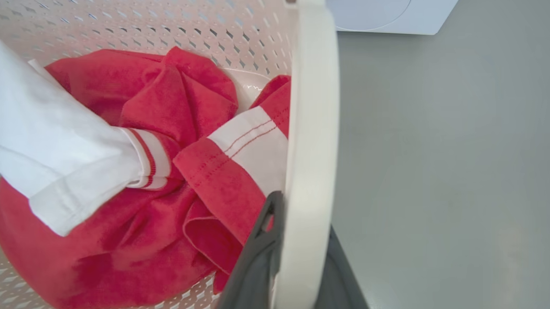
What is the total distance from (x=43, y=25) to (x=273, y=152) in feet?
0.62

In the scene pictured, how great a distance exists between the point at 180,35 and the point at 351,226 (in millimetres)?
195

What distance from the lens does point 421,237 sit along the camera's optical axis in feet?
0.68

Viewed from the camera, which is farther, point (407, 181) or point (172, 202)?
point (407, 181)

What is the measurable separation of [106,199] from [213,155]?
57 millimetres

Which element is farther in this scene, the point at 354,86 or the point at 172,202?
the point at 354,86

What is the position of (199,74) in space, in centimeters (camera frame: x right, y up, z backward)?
(-5.1, 5.5, -18.0)

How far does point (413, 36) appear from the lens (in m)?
0.20

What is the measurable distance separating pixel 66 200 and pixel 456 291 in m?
0.27

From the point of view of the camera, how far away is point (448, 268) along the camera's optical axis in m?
0.20

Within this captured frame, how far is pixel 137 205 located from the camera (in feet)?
0.49

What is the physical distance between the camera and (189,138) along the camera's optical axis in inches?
6.56

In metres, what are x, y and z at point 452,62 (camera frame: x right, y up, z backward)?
(0.141, 0.073, -0.198)

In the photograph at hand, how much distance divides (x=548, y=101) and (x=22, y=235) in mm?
371

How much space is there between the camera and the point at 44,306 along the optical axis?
16.9 centimetres

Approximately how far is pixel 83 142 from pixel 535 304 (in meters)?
0.32

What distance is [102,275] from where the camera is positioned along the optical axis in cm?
16.3

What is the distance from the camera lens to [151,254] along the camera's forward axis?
15.9 centimetres

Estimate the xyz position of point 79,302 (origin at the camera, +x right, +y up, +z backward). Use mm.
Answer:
(-123, -93, -166)

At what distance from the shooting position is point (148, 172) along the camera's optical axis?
0.14m
